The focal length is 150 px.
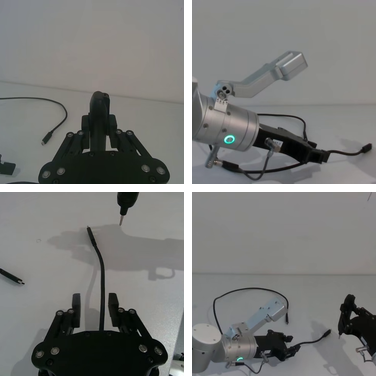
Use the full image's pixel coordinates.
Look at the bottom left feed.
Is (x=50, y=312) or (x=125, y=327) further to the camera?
(x=50, y=312)

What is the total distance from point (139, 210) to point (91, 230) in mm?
140

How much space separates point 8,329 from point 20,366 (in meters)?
0.049

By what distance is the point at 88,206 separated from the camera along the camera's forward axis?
349 millimetres

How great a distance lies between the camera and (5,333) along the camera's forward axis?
0.619ft

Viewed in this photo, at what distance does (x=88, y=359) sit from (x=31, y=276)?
175mm

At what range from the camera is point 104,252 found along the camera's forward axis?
27.1cm

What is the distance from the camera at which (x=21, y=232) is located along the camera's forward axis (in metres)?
0.285

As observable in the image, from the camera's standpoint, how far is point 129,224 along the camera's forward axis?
32.1 cm

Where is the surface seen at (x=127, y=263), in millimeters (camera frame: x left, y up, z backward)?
(-61, 35, -261)

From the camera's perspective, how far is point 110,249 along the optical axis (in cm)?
27.6

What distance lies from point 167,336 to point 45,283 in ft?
0.610

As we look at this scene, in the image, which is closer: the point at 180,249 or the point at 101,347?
the point at 101,347

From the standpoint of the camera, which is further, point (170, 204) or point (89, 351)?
point (170, 204)

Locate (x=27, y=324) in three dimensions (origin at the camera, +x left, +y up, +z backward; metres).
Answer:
(0.085, -0.053, -0.196)

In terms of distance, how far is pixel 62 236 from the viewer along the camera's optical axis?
0.288 m

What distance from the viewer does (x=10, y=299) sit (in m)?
0.213
